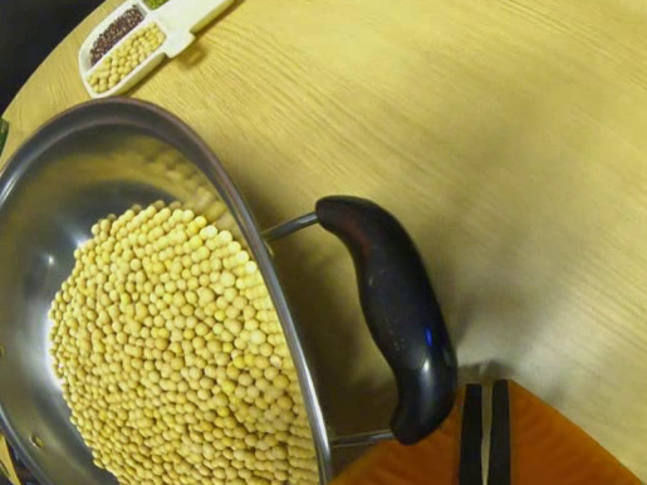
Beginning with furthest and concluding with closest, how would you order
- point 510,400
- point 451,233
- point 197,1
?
point 197,1 > point 451,233 > point 510,400

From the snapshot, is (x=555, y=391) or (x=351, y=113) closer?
(x=555, y=391)

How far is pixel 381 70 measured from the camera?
0.202 m

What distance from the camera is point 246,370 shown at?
17.3cm

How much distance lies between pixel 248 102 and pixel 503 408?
21.5 centimetres

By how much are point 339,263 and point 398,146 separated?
0.070 meters

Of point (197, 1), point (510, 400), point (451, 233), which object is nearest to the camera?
point (510, 400)

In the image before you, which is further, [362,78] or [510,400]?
[362,78]

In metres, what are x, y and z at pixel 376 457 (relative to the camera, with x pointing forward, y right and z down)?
(0.094, 0.008, 0.066)

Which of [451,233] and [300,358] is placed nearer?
[300,358]

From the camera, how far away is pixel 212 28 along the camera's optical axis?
0.841ft

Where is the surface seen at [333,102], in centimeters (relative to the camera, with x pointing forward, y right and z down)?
(20.5, 0.1, -8.4)

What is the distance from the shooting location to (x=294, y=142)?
0.204 meters

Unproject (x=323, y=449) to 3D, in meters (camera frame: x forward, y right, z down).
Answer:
(0.108, -0.006, 0.070)

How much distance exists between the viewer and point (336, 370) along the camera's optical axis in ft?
0.559

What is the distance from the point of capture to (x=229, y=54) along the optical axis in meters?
0.240

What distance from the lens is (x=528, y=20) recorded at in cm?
18.4

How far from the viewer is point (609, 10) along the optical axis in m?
0.168

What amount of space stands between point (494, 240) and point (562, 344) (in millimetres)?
62

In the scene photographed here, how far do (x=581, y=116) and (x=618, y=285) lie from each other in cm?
10.2

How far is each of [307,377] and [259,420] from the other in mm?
74

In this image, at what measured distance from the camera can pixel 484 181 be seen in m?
0.170

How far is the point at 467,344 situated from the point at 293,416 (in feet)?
0.279
